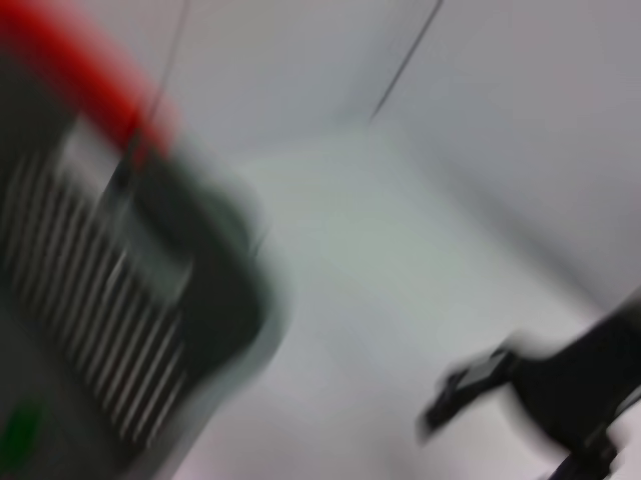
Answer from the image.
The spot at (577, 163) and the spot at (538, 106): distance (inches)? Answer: Approximately 3 in.
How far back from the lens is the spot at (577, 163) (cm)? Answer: Approximately 69 cm.
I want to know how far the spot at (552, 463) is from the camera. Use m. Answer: Approximately 0.57 m.
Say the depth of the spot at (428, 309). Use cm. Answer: Approximately 66 cm.
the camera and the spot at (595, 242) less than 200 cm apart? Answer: Yes.
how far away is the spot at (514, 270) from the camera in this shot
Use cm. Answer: Approximately 77 cm.
